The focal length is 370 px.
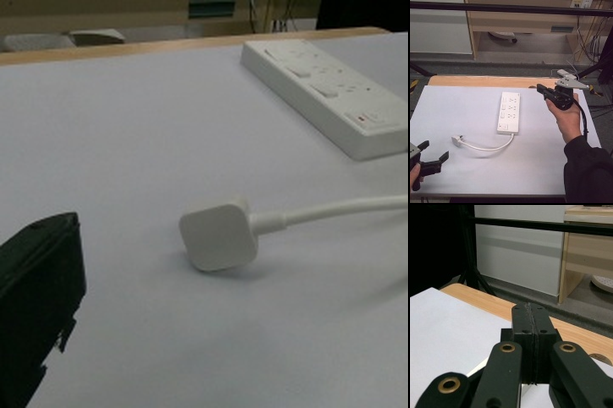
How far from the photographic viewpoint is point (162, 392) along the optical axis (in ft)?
0.50

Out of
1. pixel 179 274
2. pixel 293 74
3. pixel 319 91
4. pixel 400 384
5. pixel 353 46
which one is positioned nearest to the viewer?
pixel 400 384

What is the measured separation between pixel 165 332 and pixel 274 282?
65 mm

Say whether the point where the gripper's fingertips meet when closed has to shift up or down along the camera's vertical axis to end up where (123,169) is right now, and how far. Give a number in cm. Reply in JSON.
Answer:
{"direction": "up", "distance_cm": 3.2}

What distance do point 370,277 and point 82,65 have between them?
1.155ft

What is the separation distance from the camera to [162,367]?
0.16 meters

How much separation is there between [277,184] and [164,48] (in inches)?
13.20

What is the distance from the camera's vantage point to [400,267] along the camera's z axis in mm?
216

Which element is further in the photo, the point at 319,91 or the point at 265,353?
the point at 319,91

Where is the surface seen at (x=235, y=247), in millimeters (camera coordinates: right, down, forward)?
(16, 22, 190)

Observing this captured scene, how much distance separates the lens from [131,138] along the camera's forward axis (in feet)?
0.97

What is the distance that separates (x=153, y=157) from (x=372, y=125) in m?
0.18

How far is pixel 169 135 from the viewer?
0.30 metres

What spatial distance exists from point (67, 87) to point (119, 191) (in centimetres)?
16.8

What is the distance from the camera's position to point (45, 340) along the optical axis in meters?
0.07

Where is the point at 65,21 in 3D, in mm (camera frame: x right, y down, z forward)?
(-498, -659, 1322)

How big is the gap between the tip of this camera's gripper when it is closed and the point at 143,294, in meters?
0.10

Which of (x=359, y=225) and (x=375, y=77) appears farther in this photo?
(x=375, y=77)

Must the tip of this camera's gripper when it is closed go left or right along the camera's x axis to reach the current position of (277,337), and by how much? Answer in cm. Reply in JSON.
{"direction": "right", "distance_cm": 2.3}

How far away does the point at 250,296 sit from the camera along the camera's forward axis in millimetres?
193

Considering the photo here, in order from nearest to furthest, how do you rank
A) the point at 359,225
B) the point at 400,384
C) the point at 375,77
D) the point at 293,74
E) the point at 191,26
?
the point at 400,384 < the point at 359,225 < the point at 293,74 < the point at 375,77 < the point at 191,26

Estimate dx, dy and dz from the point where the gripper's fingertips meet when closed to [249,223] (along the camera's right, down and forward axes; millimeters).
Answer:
(10, 3, 71)

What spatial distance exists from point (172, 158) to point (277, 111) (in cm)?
13.2

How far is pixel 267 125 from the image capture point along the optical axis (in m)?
0.33

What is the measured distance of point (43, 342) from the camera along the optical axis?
0.07m

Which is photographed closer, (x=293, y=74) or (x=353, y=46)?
(x=293, y=74)

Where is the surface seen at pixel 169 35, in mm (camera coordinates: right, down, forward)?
(-147, -721, 1563)
